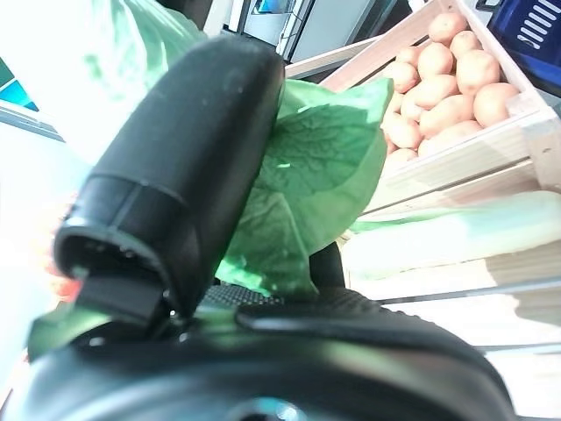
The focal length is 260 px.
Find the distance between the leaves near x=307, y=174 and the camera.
9.0 cm
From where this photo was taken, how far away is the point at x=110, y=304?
4.8 cm
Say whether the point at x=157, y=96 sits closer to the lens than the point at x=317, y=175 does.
yep
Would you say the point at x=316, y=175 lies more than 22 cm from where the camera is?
nope
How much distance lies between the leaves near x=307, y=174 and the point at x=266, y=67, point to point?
3.6 cm
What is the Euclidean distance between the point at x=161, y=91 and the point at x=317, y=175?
5.4 cm
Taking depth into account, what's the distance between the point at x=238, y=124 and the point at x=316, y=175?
3.9 cm
